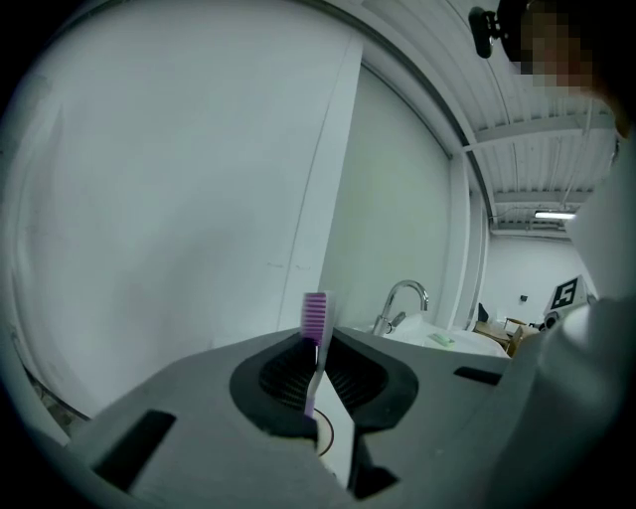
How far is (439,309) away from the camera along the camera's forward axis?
1208mm

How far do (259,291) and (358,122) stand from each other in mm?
899

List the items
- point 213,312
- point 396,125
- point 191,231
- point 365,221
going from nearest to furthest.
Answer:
1. point 191,231
2. point 213,312
3. point 365,221
4. point 396,125

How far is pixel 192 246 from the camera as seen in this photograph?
264 millimetres

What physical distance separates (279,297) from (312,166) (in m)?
0.36

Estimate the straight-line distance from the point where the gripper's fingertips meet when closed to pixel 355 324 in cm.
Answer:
66.8

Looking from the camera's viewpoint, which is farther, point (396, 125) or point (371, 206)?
point (396, 125)

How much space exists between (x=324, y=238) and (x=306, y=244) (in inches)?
2.14

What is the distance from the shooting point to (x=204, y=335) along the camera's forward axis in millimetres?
279

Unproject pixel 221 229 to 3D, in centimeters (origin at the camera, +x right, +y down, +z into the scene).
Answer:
(-20.8, -5.3, 29.0)

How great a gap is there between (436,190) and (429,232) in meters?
0.43

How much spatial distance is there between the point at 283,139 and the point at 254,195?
17.2cm

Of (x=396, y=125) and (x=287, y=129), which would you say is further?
(x=396, y=125)

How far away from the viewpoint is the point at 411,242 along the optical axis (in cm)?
86.8

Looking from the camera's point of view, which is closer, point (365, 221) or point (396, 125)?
point (365, 221)

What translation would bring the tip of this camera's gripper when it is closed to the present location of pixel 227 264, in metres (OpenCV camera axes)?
(-0.207, -0.028, 0.191)

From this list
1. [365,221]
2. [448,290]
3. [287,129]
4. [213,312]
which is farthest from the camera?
[448,290]

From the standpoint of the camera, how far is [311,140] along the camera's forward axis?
1.191ft

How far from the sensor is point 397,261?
2.645 feet

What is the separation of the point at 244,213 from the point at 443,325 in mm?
1823

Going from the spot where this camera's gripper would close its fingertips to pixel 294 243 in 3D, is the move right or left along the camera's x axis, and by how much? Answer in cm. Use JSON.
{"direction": "left", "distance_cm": 6.5}

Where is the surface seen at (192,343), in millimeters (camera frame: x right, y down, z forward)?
(-300, 216, 265)

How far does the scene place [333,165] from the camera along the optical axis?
40.0 cm

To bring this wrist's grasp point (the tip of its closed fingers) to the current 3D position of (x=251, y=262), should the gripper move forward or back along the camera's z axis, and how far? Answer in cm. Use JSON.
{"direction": "forward", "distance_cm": 21.5}

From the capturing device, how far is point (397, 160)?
77.6cm

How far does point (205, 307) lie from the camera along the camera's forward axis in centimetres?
28.2

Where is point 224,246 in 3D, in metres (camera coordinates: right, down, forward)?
(-0.203, -0.016, 0.296)
